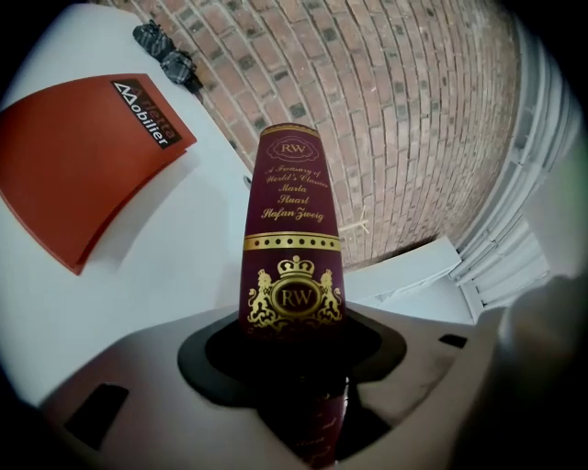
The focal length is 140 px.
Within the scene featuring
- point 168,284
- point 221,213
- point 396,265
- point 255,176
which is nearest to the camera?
point 255,176

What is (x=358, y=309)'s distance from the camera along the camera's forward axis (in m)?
0.083

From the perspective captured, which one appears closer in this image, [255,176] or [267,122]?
[255,176]

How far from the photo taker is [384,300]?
4.115 ft

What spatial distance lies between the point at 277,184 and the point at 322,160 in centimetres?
4.8

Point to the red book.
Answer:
[82,157]

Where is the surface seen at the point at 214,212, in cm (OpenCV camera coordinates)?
(-14.8, -4.5, 24.5)

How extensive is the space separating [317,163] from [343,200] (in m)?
0.558

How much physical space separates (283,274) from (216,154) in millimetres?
364

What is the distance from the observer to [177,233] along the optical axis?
162mm

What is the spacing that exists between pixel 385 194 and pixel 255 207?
2.329ft

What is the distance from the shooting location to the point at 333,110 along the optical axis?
1.067 ft

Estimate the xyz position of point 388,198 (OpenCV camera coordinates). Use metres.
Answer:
(0.485, -0.188, 0.602)

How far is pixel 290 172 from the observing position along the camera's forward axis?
9.2 centimetres

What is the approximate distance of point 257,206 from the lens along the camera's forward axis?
0.294 feet

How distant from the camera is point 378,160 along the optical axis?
45.2 centimetres

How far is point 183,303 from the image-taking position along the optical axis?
13.7cm

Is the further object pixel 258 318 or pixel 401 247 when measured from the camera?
pixel 401 247
